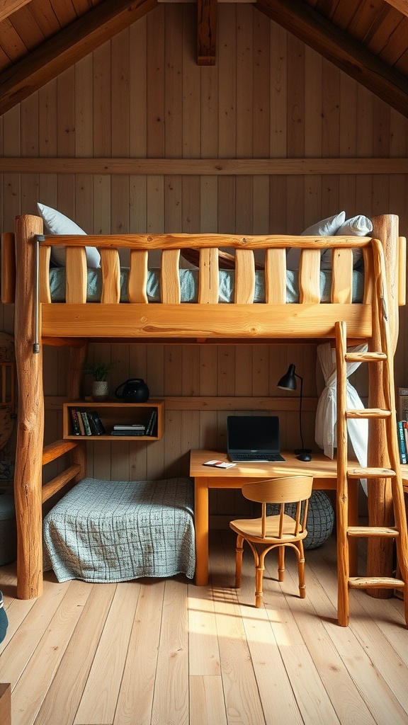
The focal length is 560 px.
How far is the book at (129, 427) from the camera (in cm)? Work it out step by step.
Endpoints: (113, 427), (145, 427)
Actual size ≈ 20.5 cm
Size in pixels = 145 - 113 = 32 px
Distance = focal length * actual size / size in pixels = 560 * 20.5 / 32 = 358.8 cm
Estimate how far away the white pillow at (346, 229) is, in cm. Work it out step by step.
Endpoints: (364, 215), (330, 270)
Actual size ≈ 32.6 cm
Size in pixels = sqrt((364 - 330)^2 + (270 - 215)^2) = 65 px
Distance = focal length * actual size / size in pixels = 560 * 32.6 / 65 = 280.9 cm
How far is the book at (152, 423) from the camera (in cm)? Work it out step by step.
Endpoints: (153, 410), (150, 436)
Actual size ≈ 16.8 cm
Size in pixels = sqrt((153 - 150)^2 + (436 - 410)^2) = 26 px
Distance = focal length * actual size / size in pixels = 560 * 16.8 / 26 = 361.8 cm
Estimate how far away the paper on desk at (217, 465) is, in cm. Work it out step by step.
Endpoints: (204, 462), (233, 467)
Actual size ≈ 17.1 cm
Size in pixels = sqrt((233 - 204)^2 + (467 - 462)^2) = 29 px
Distance = focal length * actual size / size in pixels = 560 * 17.1 / 29 = 330.2 cm
